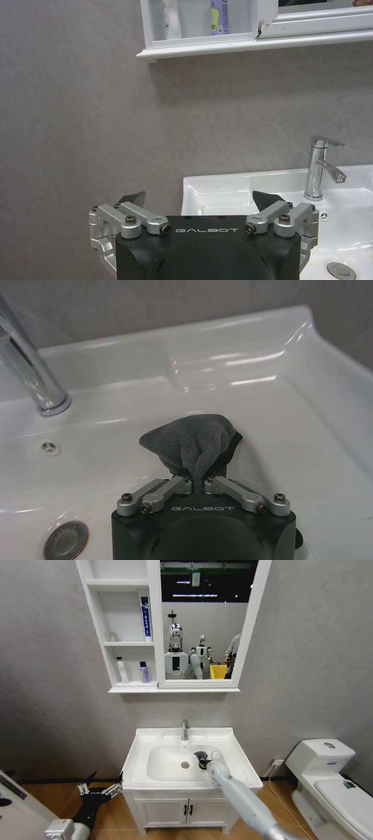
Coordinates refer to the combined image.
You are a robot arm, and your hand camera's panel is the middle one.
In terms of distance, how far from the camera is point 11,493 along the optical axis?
29.8 centimetres

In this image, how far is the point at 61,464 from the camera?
29.7cm

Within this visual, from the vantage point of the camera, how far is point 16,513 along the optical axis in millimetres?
294

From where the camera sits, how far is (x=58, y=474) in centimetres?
29.9

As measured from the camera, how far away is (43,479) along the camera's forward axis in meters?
0.300

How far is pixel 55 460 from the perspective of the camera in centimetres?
29.6

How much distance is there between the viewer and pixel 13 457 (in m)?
0.293
